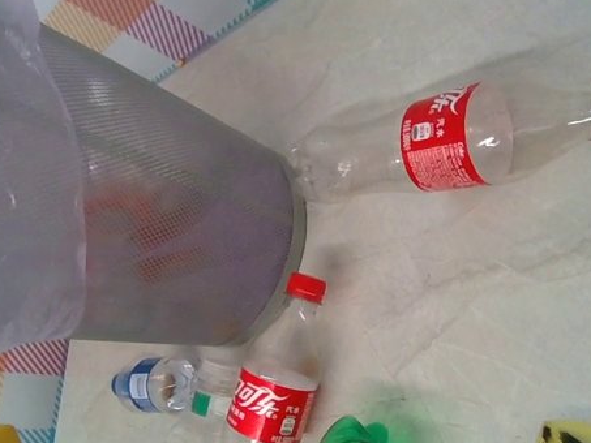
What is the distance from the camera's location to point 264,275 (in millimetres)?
438

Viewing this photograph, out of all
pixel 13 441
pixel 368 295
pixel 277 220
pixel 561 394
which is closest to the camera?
pixel 13 441

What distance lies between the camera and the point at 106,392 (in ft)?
2.188

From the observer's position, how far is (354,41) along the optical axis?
0.489m

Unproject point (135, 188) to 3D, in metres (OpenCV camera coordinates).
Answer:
(-0.109, -0.022, 0.345)

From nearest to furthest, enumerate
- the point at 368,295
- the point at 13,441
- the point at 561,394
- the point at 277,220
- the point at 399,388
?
the point at 13,441 → the point at 561,394 → the point at 399,388 → the point at 368,295 → the point at 277,220

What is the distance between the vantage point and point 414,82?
423 mm

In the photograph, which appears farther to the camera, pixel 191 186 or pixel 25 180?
pixel 191 186

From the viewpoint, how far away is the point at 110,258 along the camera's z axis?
1.106ft

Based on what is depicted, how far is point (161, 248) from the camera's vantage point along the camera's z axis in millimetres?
365

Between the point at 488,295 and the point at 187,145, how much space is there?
0.238m

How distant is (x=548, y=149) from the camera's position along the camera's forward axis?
315 mm

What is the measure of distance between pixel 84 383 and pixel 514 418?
62.0 cm

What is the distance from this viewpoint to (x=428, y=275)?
1.204 feet

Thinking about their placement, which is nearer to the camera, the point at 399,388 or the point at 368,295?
the point at 399,388

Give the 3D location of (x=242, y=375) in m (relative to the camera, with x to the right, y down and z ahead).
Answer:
(-0.041, 0.119, 0.387)

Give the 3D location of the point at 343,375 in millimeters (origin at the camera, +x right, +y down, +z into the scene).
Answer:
(38, 121, 396)

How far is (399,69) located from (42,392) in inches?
29.06

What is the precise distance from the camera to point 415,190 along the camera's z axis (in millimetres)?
394

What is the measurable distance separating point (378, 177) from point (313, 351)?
0.499ft

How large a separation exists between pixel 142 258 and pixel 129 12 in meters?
0.459

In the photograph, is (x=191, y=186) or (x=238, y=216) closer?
(x=191, y=186)

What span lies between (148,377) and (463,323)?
0.308 meters
